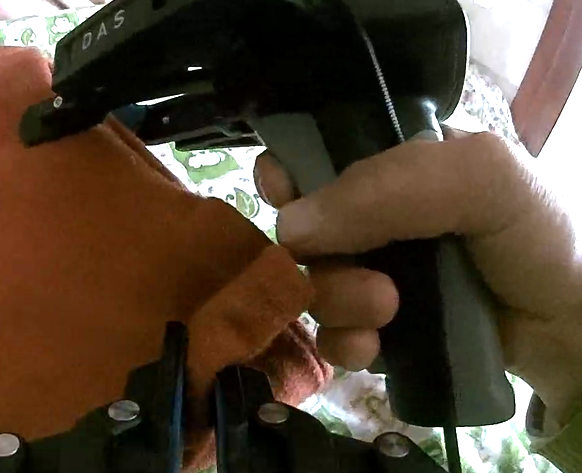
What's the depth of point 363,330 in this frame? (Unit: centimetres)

10.6 cm

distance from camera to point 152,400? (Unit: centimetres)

7.9 cm

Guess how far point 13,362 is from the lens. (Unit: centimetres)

9.4 cm

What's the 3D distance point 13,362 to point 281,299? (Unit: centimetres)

8.5 cm

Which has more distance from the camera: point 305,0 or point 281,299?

point 281,299

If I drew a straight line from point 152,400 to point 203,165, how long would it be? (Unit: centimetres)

19.3 cm

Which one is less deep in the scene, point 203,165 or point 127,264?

point 127,264

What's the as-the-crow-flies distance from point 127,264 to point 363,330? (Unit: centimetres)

7.7 cm

